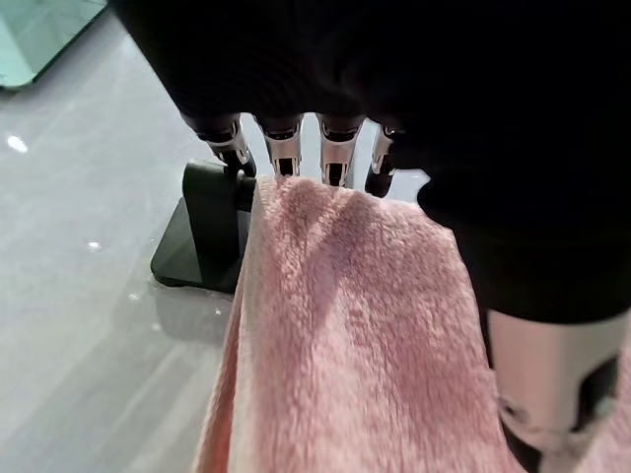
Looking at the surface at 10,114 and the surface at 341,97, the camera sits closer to the surface at 341,97.
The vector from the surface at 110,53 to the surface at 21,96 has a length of 9 cm.
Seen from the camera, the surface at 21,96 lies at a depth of 23 cm.
